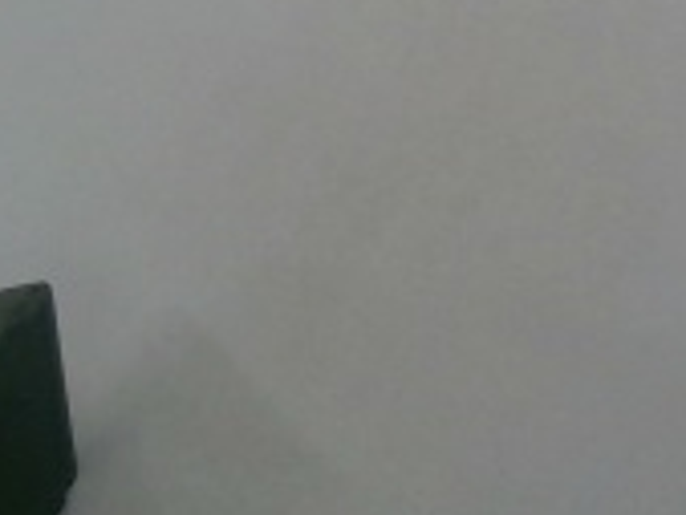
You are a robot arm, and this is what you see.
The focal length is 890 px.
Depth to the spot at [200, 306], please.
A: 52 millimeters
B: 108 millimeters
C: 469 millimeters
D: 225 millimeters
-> B: 108 millimeters
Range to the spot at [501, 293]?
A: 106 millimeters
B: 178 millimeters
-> A: 106 millimeters
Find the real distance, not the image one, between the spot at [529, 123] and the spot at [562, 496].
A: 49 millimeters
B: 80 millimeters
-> A: 49 millimeters
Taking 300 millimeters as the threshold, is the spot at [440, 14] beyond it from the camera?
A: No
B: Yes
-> A: No
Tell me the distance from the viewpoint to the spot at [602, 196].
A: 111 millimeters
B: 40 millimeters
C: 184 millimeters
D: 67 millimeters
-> A: 111 millimeters
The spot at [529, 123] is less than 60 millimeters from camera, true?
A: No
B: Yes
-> A: No
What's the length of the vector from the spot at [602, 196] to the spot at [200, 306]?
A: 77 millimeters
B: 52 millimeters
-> B: 52 millimeters
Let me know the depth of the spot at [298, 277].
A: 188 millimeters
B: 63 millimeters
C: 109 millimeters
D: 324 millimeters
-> C: 109 millimeters
